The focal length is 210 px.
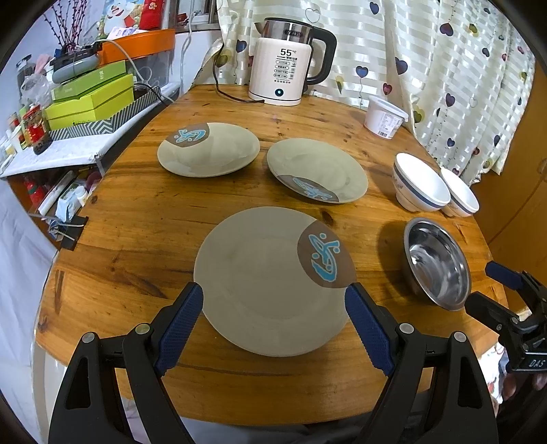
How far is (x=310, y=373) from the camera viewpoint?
14.2cm

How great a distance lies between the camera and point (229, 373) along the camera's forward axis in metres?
0.134

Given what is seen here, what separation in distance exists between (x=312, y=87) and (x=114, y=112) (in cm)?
57.9

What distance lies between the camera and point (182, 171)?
23.9 cm

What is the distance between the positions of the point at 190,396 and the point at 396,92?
2.998 feet

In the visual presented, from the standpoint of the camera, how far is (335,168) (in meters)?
0.298

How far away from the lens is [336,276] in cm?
19.2

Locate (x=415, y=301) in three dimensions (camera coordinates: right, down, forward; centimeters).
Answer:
(16.8, 8.4, 19.3)

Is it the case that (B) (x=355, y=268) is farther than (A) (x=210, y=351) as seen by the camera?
Yes

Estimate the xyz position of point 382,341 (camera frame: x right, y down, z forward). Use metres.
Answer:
(0.044, 0.045, 0.067)

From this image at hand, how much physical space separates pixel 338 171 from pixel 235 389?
0.299 metres

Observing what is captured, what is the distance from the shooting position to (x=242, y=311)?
0.162 m

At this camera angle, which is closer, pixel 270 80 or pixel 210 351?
pixel 210 351

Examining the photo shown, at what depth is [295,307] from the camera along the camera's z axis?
17.3cm

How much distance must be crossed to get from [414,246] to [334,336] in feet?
0.560

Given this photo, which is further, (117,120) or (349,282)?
(117,120)

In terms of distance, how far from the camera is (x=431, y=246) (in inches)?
9.01

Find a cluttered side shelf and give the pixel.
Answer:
(68,150)
